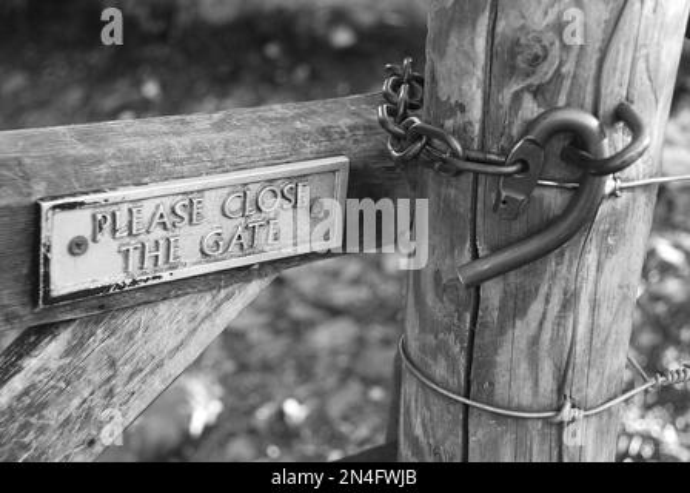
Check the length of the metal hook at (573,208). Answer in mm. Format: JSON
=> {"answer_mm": 105}
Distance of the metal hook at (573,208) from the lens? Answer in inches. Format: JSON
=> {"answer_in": 27.0}
